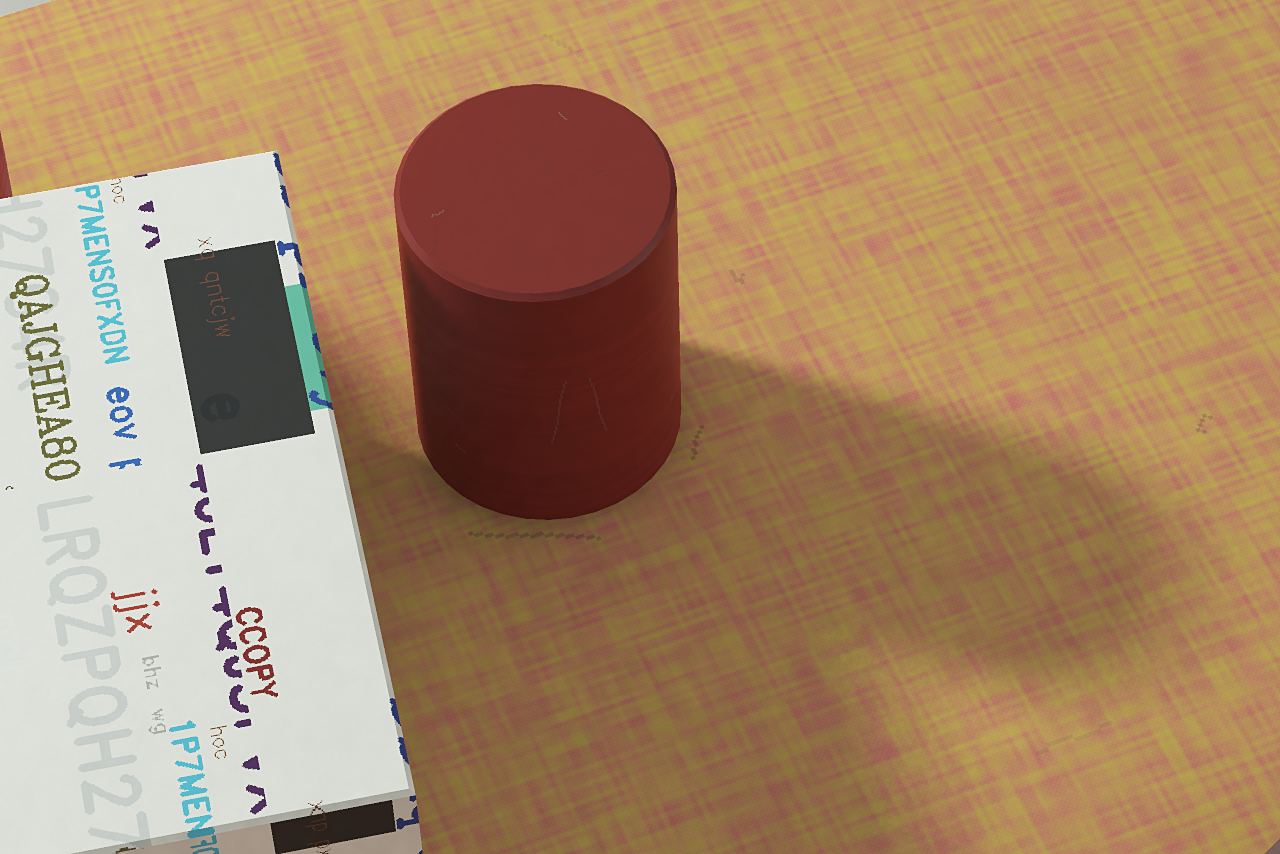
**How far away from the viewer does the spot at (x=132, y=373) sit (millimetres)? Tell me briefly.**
The depth of the spot at (x=132, y=373) is 642 mm.

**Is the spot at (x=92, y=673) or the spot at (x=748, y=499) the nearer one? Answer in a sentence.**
Comparing the spot at (x=92, y=673) and the spot at (x=748, y=499), the smaller distance from the camera belongs to the spot at (x=92, y=673).

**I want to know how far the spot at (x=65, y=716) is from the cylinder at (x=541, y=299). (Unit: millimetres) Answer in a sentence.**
The Euclidean distance from the spot at (x=65, y=716) to the cylinder at (x=541, y=299) measures 108 mm.

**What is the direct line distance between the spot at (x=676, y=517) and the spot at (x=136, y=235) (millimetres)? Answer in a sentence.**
Going straight from the spot at (x=676, y=517) to the spot at (x=136, y=235) covers 110 mm.

